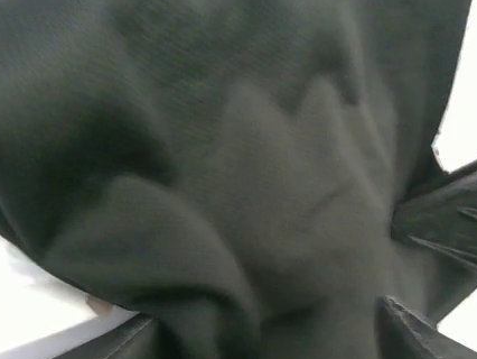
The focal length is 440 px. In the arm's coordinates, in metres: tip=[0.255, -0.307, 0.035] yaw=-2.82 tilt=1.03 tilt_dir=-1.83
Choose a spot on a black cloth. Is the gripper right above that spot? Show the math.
Black cloth: pixel (197, 137)
Going straight down, the gripper lands at: (267, 303)
Gap right in the image: about -0.030 m
Gap up in the image: about 0.052 m
Image right, in the arm's axes = (cos(yaw), sin(yaw)) = (cos(-2.82), sin(-2.82)) = (-0.949, -0.316)
Image up, in the arm's axes = (-sin(yaw), cos(yaw)) = (0.316, -0.949)
Move = gap right * image right + gap up * image up = -0.030 * (-0.949, -0.316) + 0.052 * (0.316, -0.949) = (0.045, -0.040) m
Goal = tip + move = (0.255, -0.307) + (0.045, -0.040) = (0.300, -0.347) m
Length of the move = sqrt(0.045^2 + (-0.040)^2) = 0.060 m
Lined up (within 0.02 m)? 0.060 >= 0.02, so no
